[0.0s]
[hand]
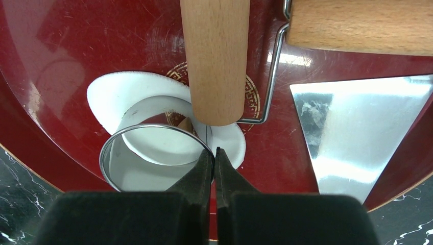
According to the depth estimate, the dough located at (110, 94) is 5.9 inches from the camera.
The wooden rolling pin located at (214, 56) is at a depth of 3.8 inches.
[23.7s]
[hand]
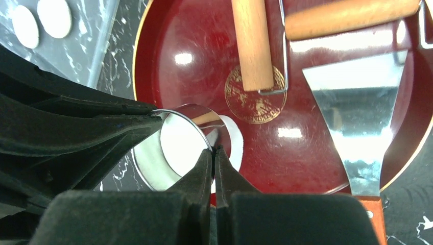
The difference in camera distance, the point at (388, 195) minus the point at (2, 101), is 6.3 inches.
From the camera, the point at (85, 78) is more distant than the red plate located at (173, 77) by 2.5 inches.
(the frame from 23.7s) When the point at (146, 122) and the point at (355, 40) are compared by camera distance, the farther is the point at (355, 40).
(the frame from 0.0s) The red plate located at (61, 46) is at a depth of 5.2 inches.
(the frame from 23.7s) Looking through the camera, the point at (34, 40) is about 14.2 inches away.
